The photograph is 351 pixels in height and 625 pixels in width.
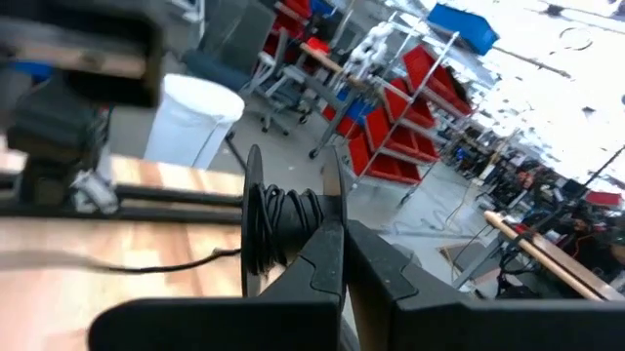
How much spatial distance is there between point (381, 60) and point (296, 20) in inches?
69.94

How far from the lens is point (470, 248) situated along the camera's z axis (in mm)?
3361

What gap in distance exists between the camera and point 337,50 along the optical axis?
3.937 meters

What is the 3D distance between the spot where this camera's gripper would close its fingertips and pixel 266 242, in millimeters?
32

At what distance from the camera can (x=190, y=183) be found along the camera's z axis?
65.5 centimetres

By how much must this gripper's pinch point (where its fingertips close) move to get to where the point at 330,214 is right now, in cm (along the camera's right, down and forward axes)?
(-0.4, -0.4, 1.1)

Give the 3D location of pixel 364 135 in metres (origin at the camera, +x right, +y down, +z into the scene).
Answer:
(0.522, -0.435, 3.265)

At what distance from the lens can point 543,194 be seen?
2.757 metres

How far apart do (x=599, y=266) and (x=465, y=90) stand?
1.915 metres

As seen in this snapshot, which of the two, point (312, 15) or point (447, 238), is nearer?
point (447, 238)

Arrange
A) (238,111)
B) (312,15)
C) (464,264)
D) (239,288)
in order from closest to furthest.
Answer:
1. (239,288)
2. (238,111)
3. (464,264)
4. (312,15)

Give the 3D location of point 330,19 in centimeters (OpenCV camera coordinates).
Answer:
(23.9, -231.4, 459.1)

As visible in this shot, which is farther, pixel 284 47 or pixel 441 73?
pixel 284 47

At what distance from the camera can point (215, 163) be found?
95.60 inches

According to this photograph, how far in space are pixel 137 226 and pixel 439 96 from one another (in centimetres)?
304.6

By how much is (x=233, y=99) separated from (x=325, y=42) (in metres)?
3.174

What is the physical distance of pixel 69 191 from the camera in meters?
0.430

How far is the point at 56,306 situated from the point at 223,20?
2.786m

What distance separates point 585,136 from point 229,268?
568.8 cm

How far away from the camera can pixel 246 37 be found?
2689mm

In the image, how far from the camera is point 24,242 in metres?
0.380

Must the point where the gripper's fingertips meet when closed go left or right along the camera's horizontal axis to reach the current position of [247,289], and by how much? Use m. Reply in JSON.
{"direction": "left", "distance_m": 0.034}

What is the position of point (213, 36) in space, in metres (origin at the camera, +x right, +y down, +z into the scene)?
(-0.866, -1.210, 2.697)

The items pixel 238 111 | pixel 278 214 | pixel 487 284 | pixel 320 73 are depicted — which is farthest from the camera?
pixel 320 73

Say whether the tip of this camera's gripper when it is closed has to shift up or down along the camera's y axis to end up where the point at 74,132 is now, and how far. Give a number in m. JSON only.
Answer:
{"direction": "up", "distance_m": 0.072}

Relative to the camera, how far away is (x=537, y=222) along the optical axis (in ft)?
7.176
